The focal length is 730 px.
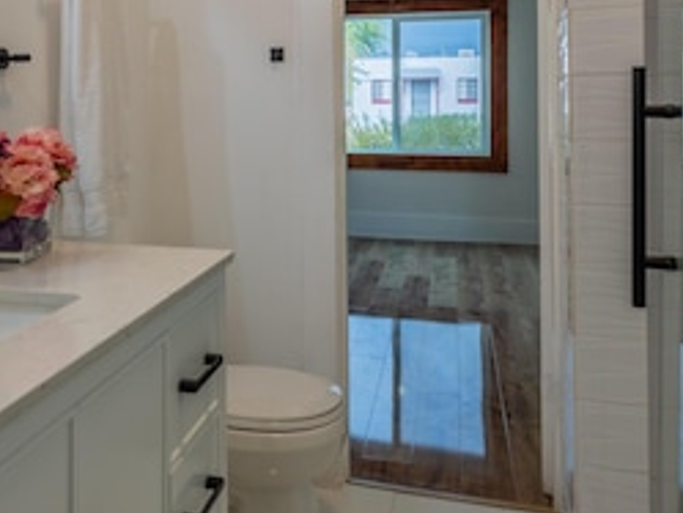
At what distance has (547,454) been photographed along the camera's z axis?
97.8 inches

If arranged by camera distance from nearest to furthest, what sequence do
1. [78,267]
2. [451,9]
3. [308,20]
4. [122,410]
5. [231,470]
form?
[122,410]
[78,267]
[231,470]
[308,20]
[451,9]

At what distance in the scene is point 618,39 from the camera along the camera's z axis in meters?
1.87

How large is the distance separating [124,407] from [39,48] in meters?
1.11

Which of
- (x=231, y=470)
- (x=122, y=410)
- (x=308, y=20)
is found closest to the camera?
(x=122, y=410)

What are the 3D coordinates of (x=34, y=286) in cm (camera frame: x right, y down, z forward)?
(-52, 5, 117)

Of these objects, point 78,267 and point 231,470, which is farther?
point 231,470

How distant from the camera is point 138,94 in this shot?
2108 millimetres

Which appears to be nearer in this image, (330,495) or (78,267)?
(78,267)

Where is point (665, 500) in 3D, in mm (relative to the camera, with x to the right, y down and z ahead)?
(683, 515, 1837)

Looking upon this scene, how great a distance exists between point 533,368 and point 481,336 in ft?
1.59

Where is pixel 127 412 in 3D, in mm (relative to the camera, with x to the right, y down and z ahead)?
(-303, 215, 1017)

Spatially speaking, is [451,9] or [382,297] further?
[451,9]

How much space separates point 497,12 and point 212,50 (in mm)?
4080

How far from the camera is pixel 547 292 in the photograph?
232 cm

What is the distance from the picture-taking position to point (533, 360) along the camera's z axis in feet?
11.9

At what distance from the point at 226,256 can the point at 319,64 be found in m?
0.99

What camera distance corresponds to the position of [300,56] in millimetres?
2214

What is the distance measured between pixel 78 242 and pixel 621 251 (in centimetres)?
132

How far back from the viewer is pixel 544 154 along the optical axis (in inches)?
90.1

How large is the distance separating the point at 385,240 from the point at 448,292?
1.58 meters

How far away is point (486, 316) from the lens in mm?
4339

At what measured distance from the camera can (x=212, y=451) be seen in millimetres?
1384
